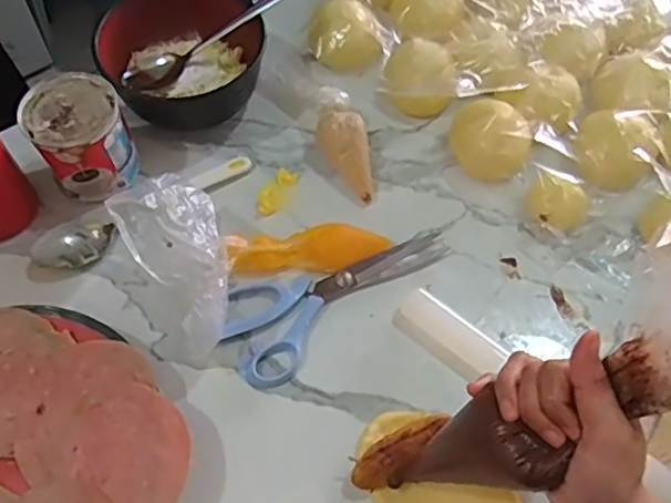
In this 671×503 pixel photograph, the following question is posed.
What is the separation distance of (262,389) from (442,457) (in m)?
0.145

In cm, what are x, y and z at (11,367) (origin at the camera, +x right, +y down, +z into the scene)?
(-23.3, 8.3, 46.9)

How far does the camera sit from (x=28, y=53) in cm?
160.4

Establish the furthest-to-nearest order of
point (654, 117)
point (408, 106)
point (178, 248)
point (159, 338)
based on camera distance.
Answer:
point (408, 106)
point (654, 117)
point (159, 338)
point (178, 248)

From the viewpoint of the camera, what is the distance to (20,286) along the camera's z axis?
0.519 meters

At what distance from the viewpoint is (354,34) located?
60.1 centimetres

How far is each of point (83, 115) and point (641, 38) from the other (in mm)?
501

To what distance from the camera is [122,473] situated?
0.431 m

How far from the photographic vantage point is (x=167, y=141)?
0.587 m

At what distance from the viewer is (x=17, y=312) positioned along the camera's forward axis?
0.476 m

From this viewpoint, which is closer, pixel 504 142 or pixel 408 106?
pixel 504 142

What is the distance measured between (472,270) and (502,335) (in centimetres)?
5.8

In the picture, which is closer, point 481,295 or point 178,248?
point 178,248

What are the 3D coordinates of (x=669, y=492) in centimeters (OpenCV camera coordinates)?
(22.5, 16.2, 43.9)

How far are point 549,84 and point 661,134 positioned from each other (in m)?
0.101

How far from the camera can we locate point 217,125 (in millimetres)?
600

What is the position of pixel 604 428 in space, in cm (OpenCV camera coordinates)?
(13.1, 8.6, 31.8)

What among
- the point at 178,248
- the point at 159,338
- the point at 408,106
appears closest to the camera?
the point at 178,248

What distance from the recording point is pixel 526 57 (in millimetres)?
569

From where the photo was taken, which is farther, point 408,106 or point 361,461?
point 408,106

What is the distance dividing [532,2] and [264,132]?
279mm

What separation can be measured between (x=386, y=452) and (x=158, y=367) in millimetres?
181
